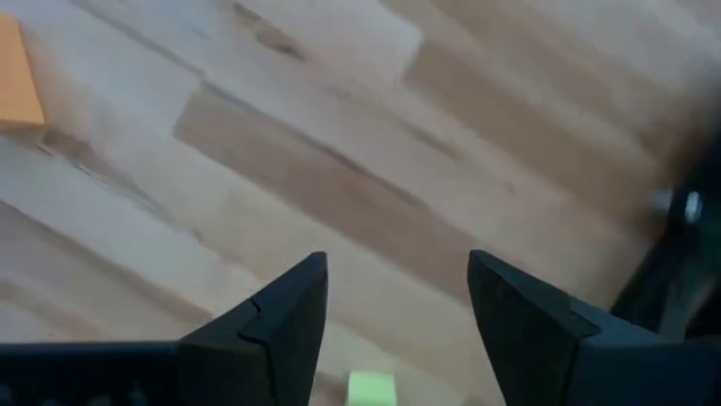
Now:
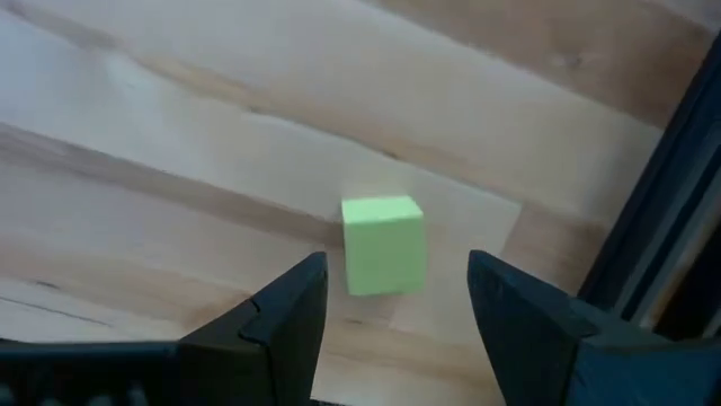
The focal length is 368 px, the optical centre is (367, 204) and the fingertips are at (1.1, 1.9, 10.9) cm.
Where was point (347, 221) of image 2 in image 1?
[350, 392]
